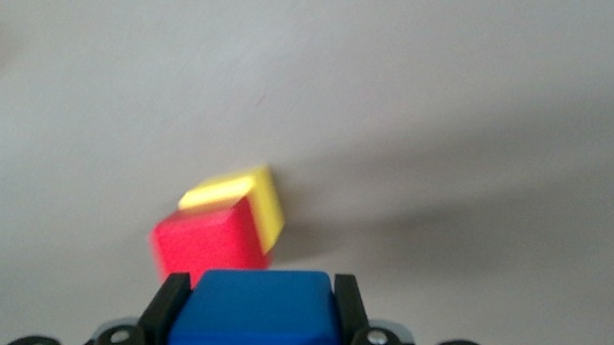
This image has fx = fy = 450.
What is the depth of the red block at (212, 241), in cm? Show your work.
Physical size ≈ 6.0 cm
Edges: (154, 255), (256, 231)
Size in the image = √((256 - 154)² + (255 - 231)²) = 105 px
Depth = focal length × physical size / size in the image = 450 × 6.0 / 105 = 25.7 cm
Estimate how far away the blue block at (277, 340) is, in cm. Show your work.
Physical size ≈ 4.8 cm
Edges: (168, 340), (343, 340)
Size in the image = 343 - 168 = 175 px
Depth = focal length × physical size / size in the image = 450 × 4.8 / 175 = 12.3 cm
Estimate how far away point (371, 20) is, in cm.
30.9
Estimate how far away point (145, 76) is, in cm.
33.4
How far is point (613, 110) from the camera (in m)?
0.297
